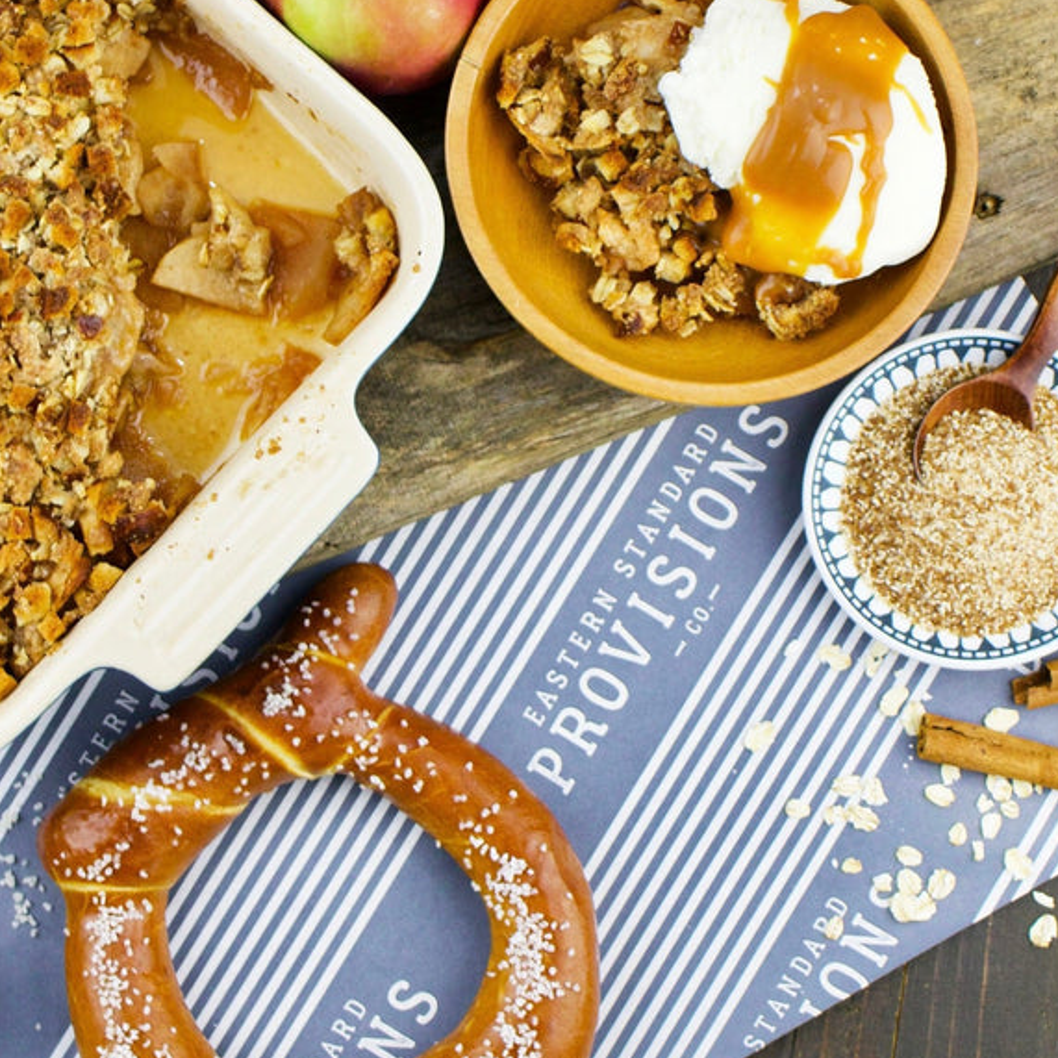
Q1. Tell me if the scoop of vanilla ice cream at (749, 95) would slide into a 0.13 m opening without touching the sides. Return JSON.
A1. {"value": true}

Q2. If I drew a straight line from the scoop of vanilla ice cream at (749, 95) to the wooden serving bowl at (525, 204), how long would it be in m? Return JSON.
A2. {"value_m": 0.079}

